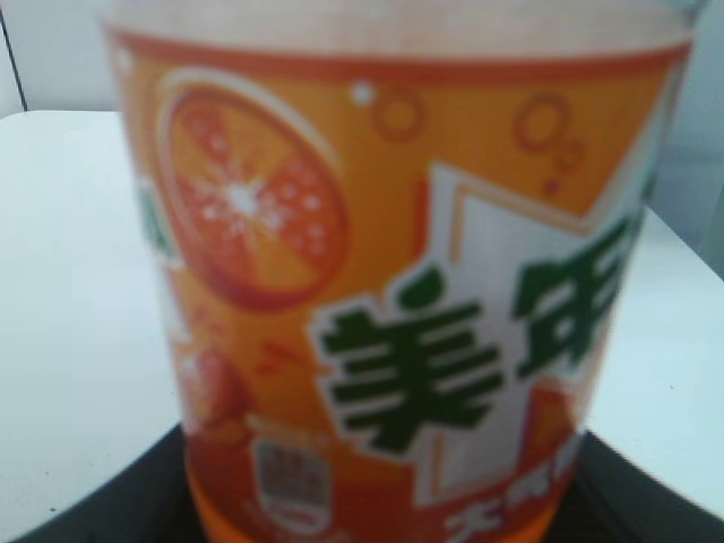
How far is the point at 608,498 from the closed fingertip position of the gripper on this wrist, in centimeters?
5.4

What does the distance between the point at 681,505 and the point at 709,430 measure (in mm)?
168

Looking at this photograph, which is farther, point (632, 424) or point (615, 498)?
point (632, 424)

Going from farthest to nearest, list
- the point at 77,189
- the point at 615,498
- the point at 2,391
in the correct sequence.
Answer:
the point at 77,189 → the point at 2,391 → the point at 615,498

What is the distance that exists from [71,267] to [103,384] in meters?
0.107

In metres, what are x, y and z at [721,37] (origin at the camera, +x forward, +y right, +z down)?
(0.514, 0.330, -0.198)

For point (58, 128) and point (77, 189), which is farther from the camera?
point (58, 128)

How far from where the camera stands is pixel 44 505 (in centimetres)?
17.8

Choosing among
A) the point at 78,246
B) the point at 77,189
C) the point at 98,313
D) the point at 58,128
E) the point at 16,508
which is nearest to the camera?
the point at 16,508

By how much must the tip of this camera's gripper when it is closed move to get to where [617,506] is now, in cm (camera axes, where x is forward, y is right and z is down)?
(-4.7, 3.0, -0.3)

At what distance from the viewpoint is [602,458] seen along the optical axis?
8.7 centimetres

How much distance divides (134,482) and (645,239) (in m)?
0.344

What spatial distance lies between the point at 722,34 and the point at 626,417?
1.503 feet

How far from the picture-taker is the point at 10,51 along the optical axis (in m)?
0.560

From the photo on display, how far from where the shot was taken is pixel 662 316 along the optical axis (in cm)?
27.9

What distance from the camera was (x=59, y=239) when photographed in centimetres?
33.5

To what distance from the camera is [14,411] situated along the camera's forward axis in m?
0.212

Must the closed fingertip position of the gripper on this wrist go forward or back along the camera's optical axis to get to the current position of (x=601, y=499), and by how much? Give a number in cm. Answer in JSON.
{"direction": "back", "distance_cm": 4.5}

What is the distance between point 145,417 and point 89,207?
0.705ft

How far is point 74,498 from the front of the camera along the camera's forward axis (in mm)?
180

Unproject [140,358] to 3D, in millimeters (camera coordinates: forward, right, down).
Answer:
(241, -95, 45)

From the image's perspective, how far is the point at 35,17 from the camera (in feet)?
1.776

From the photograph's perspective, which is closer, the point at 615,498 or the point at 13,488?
the point at 615,498

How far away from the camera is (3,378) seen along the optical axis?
0.748 feet

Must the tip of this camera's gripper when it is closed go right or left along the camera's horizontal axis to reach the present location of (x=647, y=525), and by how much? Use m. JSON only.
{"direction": "right", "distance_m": 0.032}

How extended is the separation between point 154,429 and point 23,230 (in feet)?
0.677

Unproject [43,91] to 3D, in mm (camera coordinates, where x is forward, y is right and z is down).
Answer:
(576, -326, -166)
